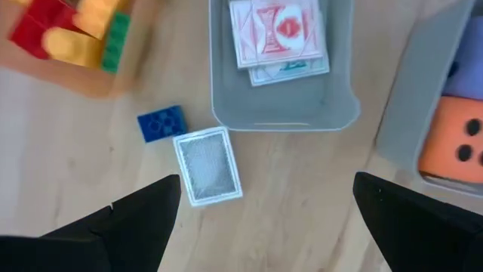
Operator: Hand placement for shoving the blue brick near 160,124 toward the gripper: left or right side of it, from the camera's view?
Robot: left
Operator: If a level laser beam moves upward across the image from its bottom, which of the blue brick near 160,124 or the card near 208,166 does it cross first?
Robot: the card
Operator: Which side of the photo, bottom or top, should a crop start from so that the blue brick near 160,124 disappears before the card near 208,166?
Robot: top
